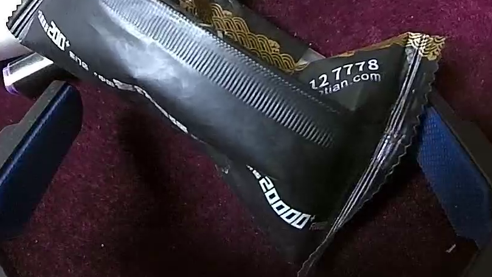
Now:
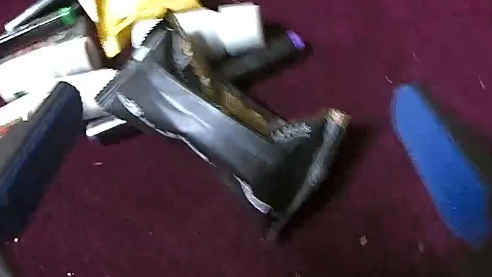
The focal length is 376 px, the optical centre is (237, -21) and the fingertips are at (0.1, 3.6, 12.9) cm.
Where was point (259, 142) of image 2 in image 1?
[282, 90]
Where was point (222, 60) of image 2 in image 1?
out of view
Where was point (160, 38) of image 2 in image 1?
out of view
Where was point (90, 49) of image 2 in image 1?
out of view
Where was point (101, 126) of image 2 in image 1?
[20, 70]
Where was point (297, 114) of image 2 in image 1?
[335, 38]
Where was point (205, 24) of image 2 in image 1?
out of view
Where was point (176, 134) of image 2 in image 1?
[127, 82]
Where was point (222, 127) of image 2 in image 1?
[211, 65]
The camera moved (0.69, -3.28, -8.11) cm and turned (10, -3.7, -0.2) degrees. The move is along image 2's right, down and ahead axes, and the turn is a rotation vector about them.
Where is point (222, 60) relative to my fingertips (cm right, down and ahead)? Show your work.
Match in image 1: out of view, so can't triangulate
Depth by eye ≈ 22.3 cm
Right of the camera = (x − centre x) × depth ÷ focal length = (222 − 237) × 22.3 ÷ 376 = -0.9 cm
Down from the camera = (y − centre y) × depth ÷ focal length = (60 − (-21)) × 22.3 ÷ 376 = 4.8 cm
Offset = (right, down, depth) − fingertips = (-0.9, 4.8, 22.3) − (0.1, 3.6, 12.9) = (-1.0, 1.2, 9.4) cm
Would closing now pinch that exact spot? no
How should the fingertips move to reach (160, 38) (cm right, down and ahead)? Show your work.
Match in image 1: out of view, so can't triangulate
Depth by eye ≈ 19.7 cm
Right of the camera = (x − centre x) × depth ÷ focal length = (160 − 237) × 19.7 ÷ 376 = -4.0 cm
Down from the camera = (y − centre y) × depth ÷ focal length = (38 − (-21)) × 19.7 ÷ 376 = 3.1 cm
Offset = (right, down, depth) − fingertips = (-4.0, 3.1, 19.7) − (0.1, 3.6, 12.9) = (-4.1, -0.5, 6.8) cm
Would closing now pinch that exact spot? no
